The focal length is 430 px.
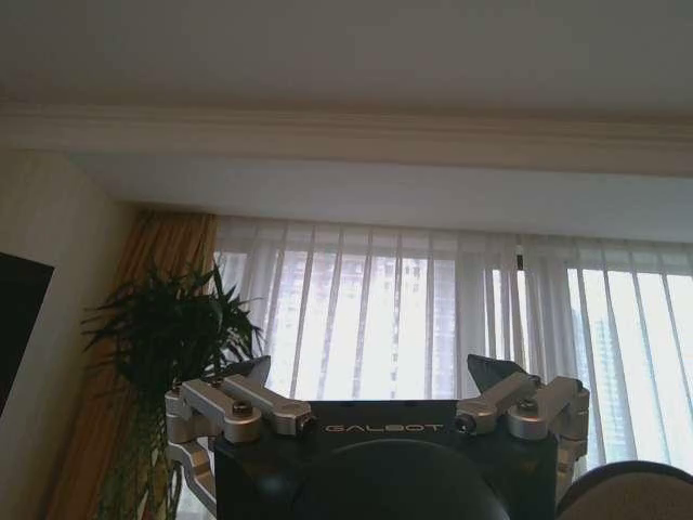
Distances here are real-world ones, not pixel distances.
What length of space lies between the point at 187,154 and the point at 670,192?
2.272 metres

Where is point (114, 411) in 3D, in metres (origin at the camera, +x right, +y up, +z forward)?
(-1.289, -0.806, 2.327)

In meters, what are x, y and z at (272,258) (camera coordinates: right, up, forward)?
(-0.498, 0.041, 2.791)

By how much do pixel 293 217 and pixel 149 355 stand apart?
48.31 inches

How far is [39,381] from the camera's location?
82.69 inches

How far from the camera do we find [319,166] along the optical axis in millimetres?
2027

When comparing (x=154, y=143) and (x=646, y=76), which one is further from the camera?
(x=154, y=143)

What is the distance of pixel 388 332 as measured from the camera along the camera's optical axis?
2.560m

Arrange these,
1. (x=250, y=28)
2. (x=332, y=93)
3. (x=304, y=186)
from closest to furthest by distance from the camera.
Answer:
(x=250, y=28)
(x=332, y=93)
(x=304, y=186)

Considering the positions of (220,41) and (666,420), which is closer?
(220,41)

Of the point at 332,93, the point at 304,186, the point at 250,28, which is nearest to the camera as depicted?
the point at 250,28

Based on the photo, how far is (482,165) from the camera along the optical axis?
6.295 feet

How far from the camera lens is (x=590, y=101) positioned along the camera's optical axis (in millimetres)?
1806

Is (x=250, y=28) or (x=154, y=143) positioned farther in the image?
(x=154, y=143)

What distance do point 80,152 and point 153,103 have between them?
1.424ft

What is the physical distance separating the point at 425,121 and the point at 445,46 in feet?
1.320

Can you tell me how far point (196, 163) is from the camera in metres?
2.092

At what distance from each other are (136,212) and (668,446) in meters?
3.393

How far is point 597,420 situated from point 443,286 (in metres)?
1.092

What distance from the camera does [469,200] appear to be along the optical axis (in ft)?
7.343

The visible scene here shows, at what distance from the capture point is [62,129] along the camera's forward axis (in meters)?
2.099

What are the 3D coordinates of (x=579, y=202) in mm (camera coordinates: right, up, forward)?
(1161, 314, 2134)

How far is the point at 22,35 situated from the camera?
1.723 meters
